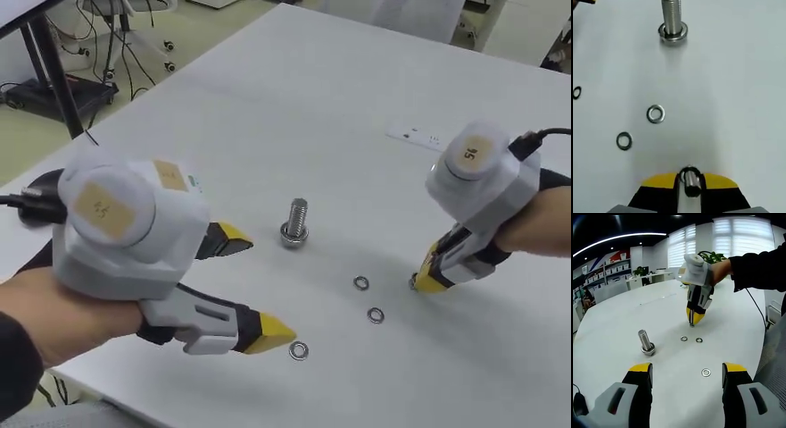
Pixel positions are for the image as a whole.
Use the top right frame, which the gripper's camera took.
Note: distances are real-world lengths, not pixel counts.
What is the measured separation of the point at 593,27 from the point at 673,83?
187mm

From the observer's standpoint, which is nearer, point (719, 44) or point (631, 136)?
point (631, 136)

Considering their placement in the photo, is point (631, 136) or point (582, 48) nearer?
point (631, 136)

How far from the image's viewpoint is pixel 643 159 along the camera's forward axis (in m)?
0.134

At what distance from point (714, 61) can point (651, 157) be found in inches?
4.93

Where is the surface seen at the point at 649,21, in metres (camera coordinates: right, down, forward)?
(-0.044, -0.126, 0.186)

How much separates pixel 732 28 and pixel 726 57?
0.188ft

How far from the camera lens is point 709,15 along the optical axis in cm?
18.6

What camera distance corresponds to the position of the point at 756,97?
0.148 metres

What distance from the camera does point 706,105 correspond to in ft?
0.483

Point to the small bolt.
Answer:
[691,181]

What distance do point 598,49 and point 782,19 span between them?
0.327 meters

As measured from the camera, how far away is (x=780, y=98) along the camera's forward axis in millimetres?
147

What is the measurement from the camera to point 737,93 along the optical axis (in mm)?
150

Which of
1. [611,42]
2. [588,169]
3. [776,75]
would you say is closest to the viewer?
[588,169]

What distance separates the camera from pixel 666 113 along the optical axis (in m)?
0.147

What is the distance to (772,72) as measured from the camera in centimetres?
15.6

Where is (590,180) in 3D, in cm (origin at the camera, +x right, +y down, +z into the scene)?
(-10.3, 8.4, 12.8)
